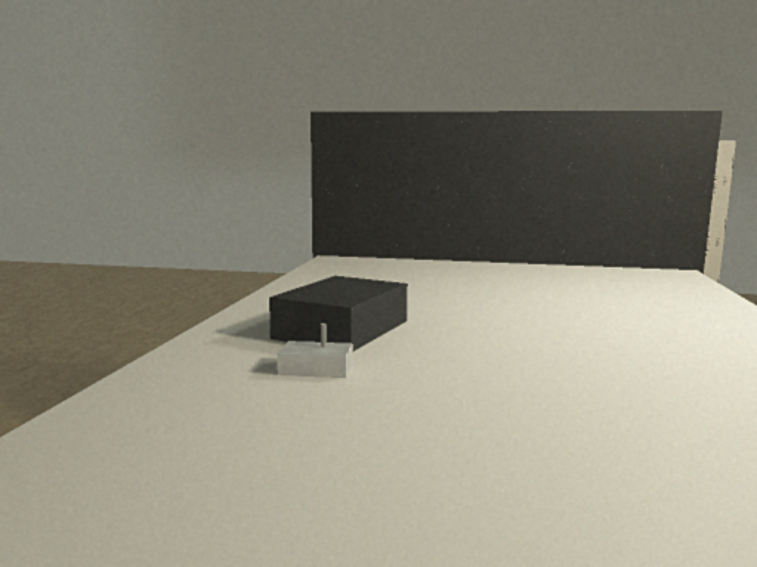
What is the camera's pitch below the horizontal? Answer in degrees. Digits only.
12
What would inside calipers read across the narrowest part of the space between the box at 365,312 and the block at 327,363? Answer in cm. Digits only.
3
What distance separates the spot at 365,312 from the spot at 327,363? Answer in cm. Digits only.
11
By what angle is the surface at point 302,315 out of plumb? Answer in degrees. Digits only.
0
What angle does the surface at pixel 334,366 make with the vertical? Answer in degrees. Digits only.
0
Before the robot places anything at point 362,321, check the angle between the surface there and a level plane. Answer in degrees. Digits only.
90
